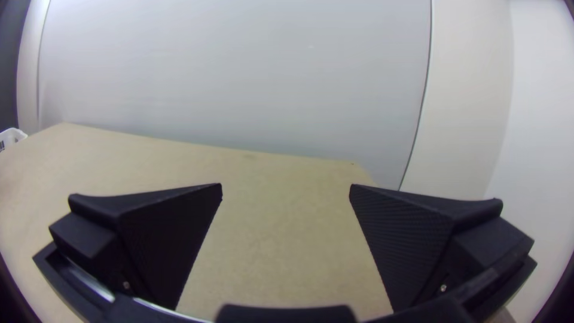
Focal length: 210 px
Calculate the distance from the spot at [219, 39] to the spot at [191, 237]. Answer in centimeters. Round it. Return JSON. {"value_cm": 57}
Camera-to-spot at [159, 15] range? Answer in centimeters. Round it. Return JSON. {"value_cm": 46}
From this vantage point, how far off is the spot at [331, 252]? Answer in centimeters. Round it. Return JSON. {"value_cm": 24}
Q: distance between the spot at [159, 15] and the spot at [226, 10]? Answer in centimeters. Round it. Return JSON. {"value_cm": 22}
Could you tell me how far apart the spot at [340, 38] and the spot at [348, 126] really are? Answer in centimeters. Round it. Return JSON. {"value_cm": 28}
